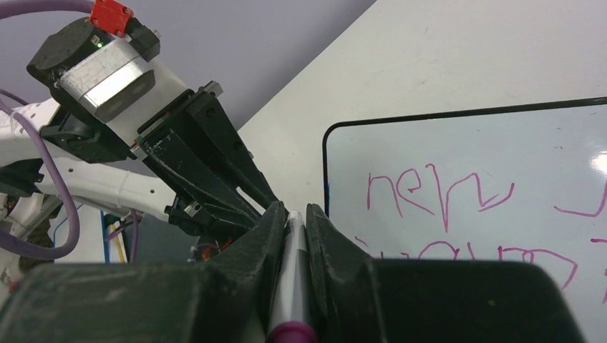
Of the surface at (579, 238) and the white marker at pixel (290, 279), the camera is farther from the surface at (579, 238).
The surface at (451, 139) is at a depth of 11.5 in.
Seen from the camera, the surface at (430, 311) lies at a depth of 1.2 in.
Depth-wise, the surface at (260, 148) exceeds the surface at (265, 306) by 25.5 in.
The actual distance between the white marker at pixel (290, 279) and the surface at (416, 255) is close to 10.7 in.
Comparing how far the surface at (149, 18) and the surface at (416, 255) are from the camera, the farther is the surface at (149, 18).
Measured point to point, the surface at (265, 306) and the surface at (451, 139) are 11.0 in apart.
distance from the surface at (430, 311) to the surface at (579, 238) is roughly 11.8 in
